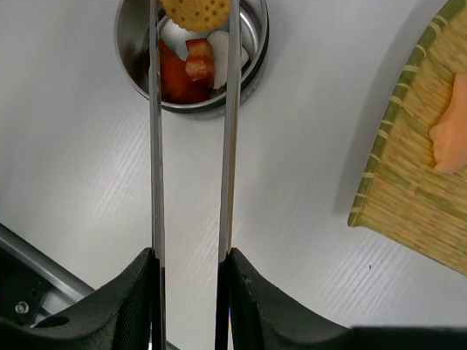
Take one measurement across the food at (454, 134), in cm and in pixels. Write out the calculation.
True size ≈ 6.8 cm
Edges: (454, 82), (454, 171)
Size in pixels = 171 - 82 = 89 px
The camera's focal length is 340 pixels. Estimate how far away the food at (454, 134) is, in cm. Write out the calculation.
Distance from the camera = focal length · true size / size in pixels = 340 · 6.8 / 89 = 26.0 cm
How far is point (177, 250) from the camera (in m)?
0.334
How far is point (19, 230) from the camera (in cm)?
37.2
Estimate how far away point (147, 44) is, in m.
0.308
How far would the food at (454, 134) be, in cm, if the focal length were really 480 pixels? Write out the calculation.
Distance from the camera = focal length · true size / size in pixels = 480 · 6.8 / 89 = 36.7 cm
